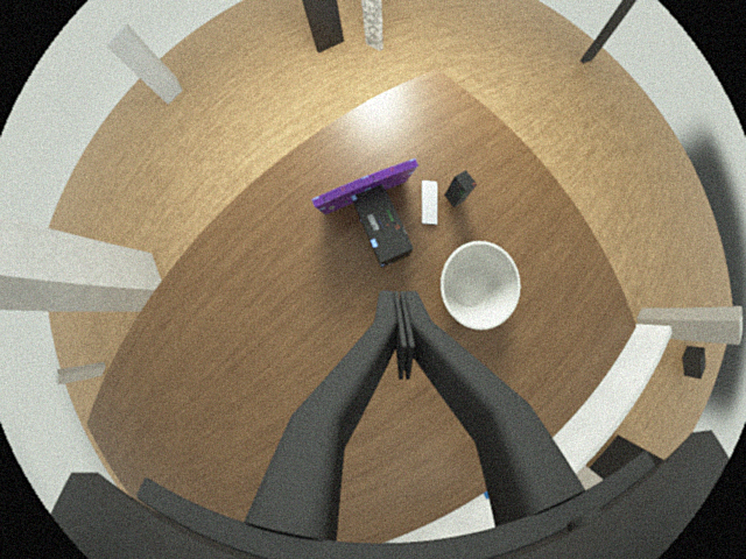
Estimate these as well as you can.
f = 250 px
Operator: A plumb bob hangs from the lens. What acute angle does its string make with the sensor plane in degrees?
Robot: 85°
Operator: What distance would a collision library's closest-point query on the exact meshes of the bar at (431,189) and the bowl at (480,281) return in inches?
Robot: 2.6 inches
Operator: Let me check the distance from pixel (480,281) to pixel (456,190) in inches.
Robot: 5.8 inches
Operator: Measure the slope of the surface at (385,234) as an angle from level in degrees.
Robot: 0°
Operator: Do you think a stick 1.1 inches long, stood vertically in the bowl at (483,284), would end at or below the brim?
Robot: yep
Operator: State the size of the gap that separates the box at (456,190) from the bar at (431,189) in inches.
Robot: 0.5 inches
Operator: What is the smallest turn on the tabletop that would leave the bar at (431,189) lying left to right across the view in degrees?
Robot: 87°
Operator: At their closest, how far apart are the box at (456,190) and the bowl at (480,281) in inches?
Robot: 2.8 inches
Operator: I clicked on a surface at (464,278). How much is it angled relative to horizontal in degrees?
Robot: 0°
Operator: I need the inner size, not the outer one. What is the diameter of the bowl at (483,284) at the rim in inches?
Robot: 4.5 inches
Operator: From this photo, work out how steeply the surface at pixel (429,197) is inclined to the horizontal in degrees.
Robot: 0°
